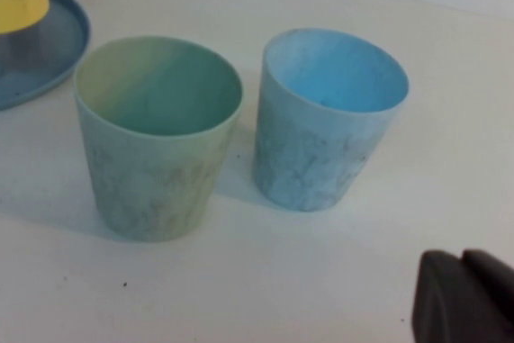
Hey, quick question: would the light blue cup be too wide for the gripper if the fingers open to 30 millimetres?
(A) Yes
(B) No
A
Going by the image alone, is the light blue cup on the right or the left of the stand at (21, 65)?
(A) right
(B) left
A
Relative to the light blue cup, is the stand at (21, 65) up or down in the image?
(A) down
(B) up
B
